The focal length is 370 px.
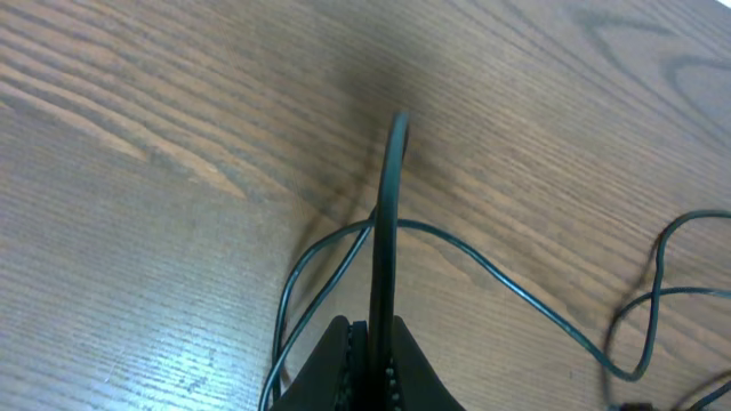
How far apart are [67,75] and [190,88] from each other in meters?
0.07

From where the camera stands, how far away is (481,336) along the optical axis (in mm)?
251

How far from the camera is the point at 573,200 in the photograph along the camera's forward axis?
0.29m

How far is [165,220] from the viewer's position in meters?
0.21

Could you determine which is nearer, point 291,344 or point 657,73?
point 291,344

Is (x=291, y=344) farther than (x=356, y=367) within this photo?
Yes

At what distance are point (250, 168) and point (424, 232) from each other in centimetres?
12.1

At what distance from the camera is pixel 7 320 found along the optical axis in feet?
0.62

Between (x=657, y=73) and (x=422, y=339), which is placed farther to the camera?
(x=657, y=73)

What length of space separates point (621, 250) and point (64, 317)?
37.5 centimetres

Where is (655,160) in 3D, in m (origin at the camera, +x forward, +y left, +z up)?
(0.313, -0.244, 0.039)

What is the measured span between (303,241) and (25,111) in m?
0.17

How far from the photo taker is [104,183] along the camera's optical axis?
0.21m

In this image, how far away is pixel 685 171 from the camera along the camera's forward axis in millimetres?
319

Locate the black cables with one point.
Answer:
(392,171)

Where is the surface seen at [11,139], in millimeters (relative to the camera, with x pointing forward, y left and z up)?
(202, 196, 36)

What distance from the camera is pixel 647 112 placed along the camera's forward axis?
31.9 cm

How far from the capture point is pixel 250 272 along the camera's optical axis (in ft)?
0.73
